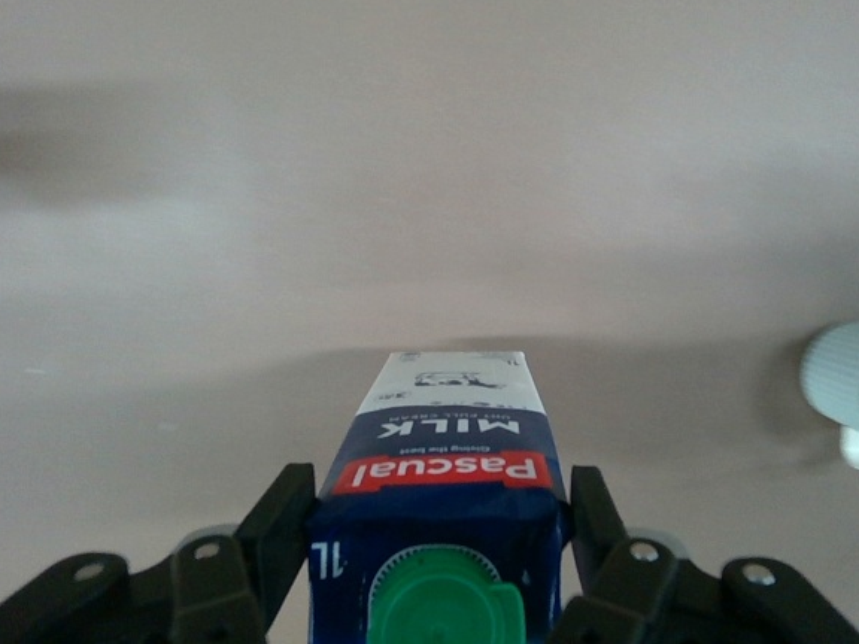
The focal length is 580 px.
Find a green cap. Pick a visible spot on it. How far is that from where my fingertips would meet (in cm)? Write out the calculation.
Where the fingertips would meet: pixel (441, 511), depth: about 16.4 cm
Green cap: pixel (442, 610), depth: about 12.7 cm
Forward = object depth - fingertip depth = 12.7 - 16.4 = -3.7 cm
Right of the fingertips: about 0.2 cm
Down from the fingertips: about 0.8 cm
Straight-line distance = sqrt(forward^2 + right^2 + down^2) = sqrt((-3.7)^2 + 0.2^2 + 0.8^2) = 3.8 cm
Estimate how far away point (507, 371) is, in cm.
28.0
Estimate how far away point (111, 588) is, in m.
0.10
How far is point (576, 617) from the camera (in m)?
0.09
